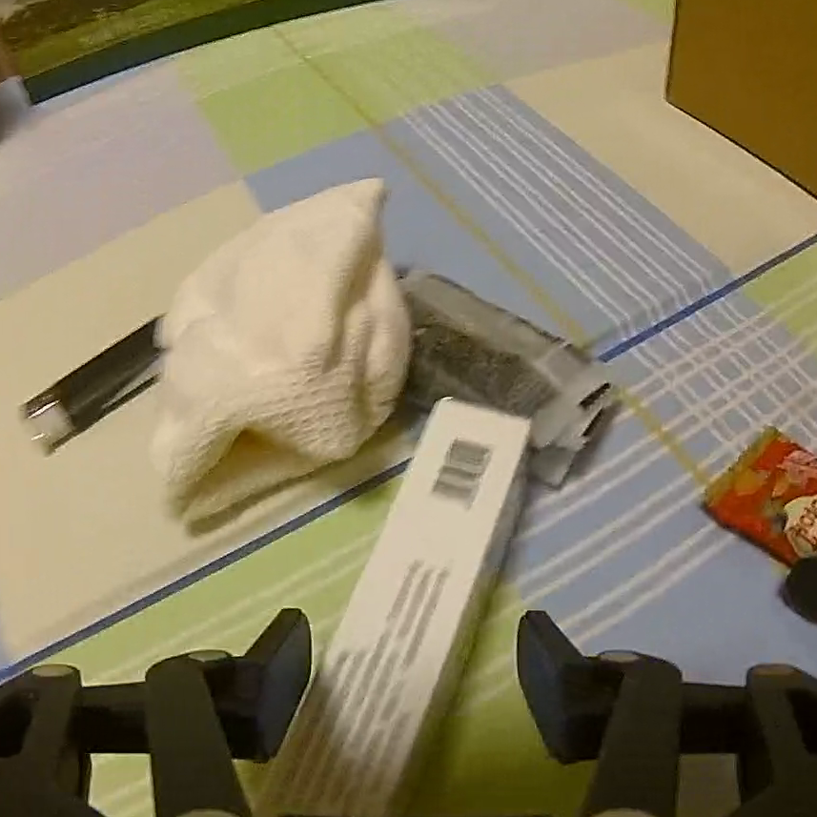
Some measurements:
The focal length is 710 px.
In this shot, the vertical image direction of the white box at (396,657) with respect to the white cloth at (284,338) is down.
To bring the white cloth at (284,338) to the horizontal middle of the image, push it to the right.
